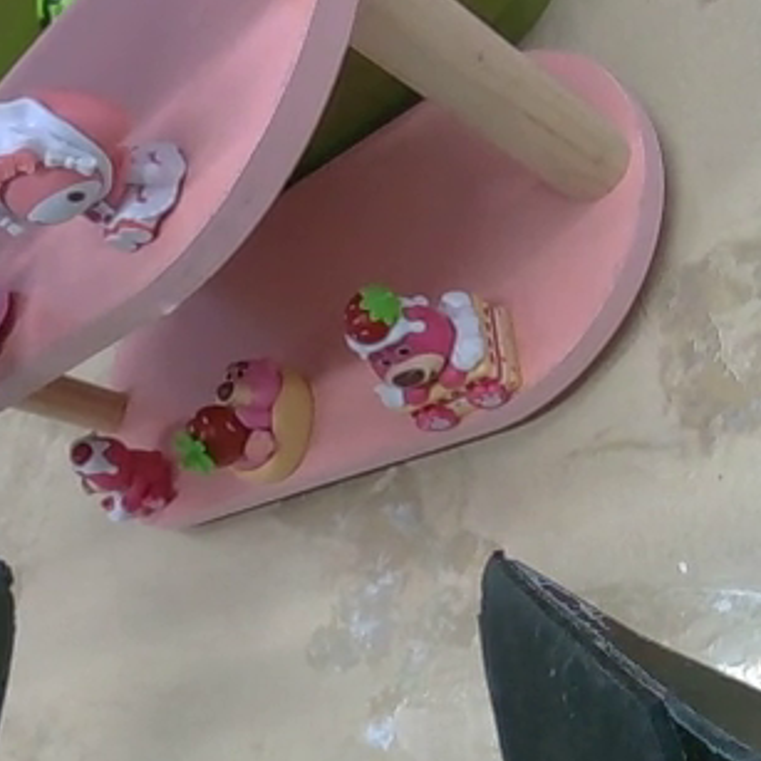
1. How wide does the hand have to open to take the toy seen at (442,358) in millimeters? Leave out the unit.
62
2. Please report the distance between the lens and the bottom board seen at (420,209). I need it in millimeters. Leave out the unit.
465
